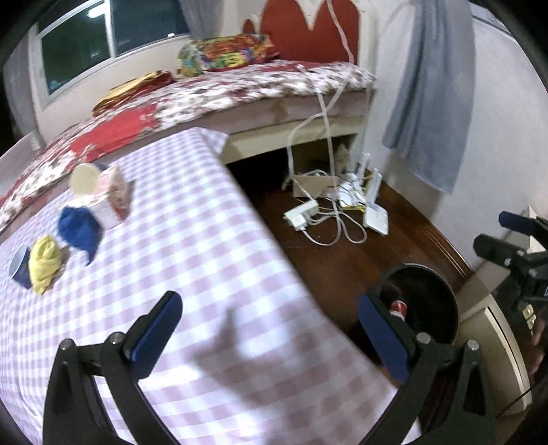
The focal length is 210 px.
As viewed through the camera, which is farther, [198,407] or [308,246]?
[308,246]

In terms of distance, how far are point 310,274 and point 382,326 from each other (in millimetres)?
605

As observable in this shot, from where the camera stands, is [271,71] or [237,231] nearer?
[237,231]

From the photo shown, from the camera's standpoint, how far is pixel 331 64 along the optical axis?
2.174 feet

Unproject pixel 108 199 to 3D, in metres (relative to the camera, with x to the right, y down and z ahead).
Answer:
(-0.219, -0.047, 0.221)

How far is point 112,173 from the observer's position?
0.258 meters

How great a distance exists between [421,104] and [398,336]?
0.653 meters

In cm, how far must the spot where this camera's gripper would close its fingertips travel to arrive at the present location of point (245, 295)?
5.0

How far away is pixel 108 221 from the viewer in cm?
23.8

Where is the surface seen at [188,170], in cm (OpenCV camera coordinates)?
(-13.2, -10.4, 31.6)

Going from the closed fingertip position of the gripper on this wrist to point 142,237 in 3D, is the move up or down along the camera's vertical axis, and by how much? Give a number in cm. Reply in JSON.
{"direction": "up", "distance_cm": 3.0}

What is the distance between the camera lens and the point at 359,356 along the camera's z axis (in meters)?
0.146

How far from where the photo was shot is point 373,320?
0.086 meters

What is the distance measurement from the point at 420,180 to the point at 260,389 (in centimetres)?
89.0

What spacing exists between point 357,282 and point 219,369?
60.4cm

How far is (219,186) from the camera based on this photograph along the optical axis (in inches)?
10.82

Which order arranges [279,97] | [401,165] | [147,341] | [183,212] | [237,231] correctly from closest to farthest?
[147,341] → [237,231] → [183,212] → [279,97] → [401,165]

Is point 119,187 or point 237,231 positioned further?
point 119,187

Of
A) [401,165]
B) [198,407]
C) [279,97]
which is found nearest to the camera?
[198,407]

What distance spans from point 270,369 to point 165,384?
8.9cm

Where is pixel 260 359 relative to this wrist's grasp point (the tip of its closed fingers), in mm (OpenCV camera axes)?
(-6, 61, 8)

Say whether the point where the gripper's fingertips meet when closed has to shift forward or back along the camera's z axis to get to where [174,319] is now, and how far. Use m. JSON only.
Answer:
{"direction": "back", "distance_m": 0.038}

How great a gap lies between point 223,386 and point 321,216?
0.764 metres

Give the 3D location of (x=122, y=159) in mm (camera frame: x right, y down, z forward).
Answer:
(-361, -185, 404)

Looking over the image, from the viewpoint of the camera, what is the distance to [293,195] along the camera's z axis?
0.912 metres

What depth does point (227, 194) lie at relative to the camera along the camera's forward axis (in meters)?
0.262

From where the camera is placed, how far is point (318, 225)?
0.801 metres
